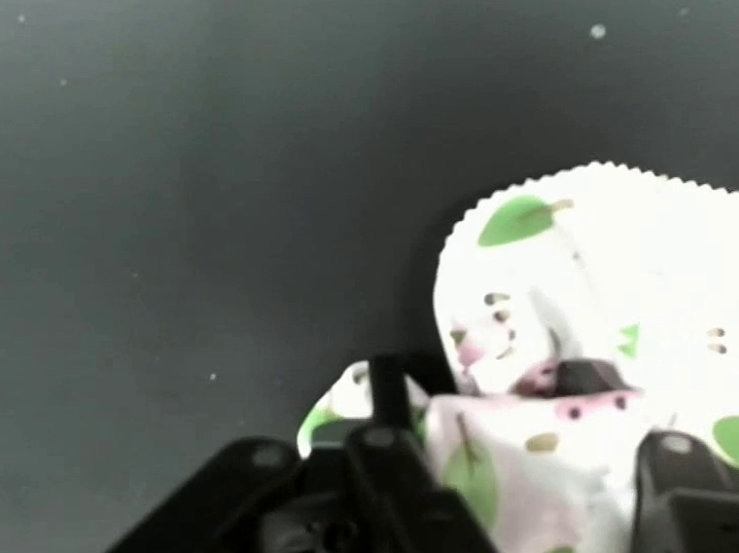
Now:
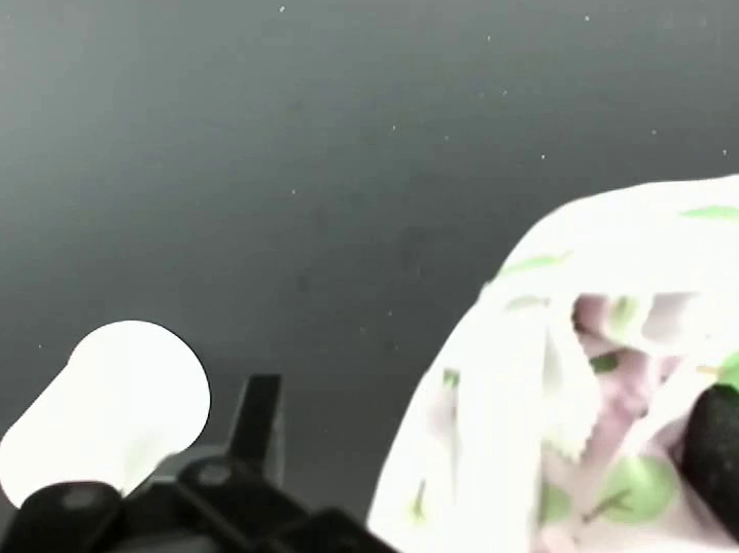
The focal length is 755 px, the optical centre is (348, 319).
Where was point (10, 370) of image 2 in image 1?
out of view
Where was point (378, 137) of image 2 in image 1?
[174, 383]
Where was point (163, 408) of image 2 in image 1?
out of view
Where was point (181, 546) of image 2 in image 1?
on the gripper
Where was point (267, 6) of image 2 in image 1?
out of view
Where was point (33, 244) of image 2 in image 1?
out of view
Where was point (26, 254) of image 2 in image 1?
out of view
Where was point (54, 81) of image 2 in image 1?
out of view
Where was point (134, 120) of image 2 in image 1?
out of view
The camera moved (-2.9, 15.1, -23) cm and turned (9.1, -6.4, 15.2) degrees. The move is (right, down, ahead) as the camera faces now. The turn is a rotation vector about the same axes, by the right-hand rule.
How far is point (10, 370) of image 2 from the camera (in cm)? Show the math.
In image 1: out of view, so can't triangulate
Depth by eye: about 46.2 cm
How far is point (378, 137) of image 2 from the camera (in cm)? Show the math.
In image 1: (174, 383)
Lens distortion: small
Without the rotation = (174, 383) rotated by (-9.1, 6.4, -15.2) degrees = (295, 536)
Shift in y = 536 - 137 = 399 px
Pixels from centre = 536 - 319 = 217 px
Depth = (focal length * move down - pixels from centre * move ahead) / shift = (755 * 15.1 - 217 * (-23)) / 399 = (11400.5 - (-4991)) / 399 = 16391.5 / 399 = 41.1 cm
